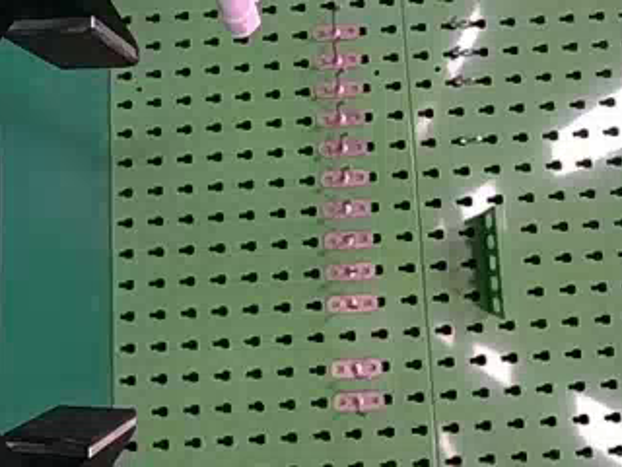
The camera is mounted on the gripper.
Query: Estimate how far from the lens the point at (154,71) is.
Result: 72.9 centimeters
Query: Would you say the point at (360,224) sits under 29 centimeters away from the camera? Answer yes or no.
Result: no
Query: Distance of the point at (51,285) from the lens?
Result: 58.2 centimeters
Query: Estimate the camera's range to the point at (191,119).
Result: 71.3 centimeters
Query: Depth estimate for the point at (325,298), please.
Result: 66.0 centimeters
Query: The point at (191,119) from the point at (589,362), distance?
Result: 74.3 centimeters
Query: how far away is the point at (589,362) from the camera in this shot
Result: 60.4 centimeters
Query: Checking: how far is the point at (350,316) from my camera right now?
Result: 65.3 centimeters
